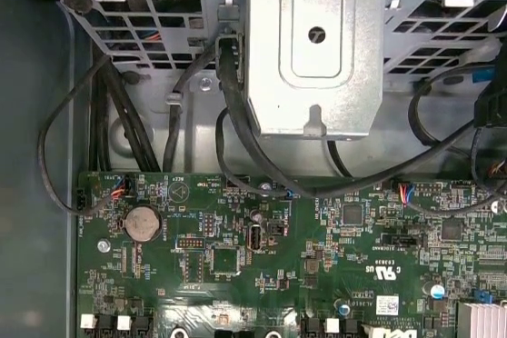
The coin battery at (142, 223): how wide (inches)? roughly 0.9in
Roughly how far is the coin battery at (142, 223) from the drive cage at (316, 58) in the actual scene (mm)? roughly 127mm
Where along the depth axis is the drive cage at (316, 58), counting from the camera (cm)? roughly 12.8cm
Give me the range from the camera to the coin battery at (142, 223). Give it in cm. roughly 20.8cm
